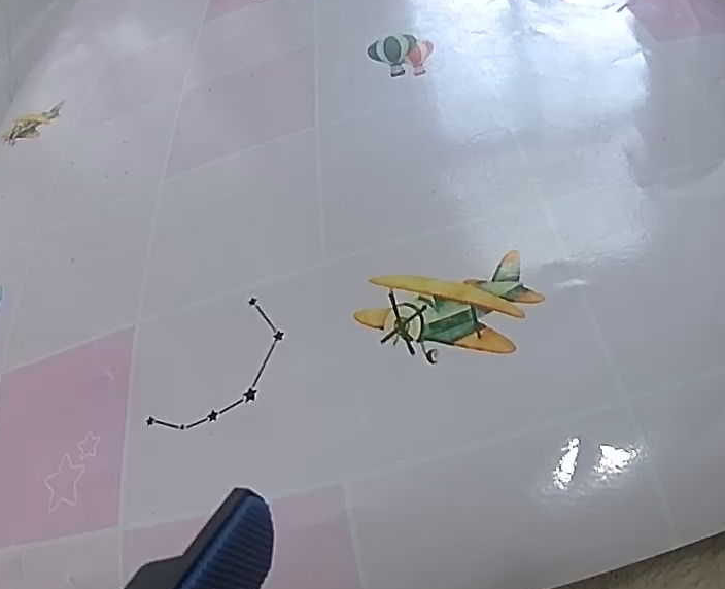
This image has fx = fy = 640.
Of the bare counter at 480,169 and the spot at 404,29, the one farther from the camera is the spot at 404,29.
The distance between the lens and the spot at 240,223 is 30.2 centimetres.
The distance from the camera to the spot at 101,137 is 40.6 centimetres.
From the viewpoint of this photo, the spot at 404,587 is 17.9 centimetres away.
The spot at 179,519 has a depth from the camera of 21.7 centimetres.
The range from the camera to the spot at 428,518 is 18.9 centimetres.
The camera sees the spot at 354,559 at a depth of 18.9 centimetres.
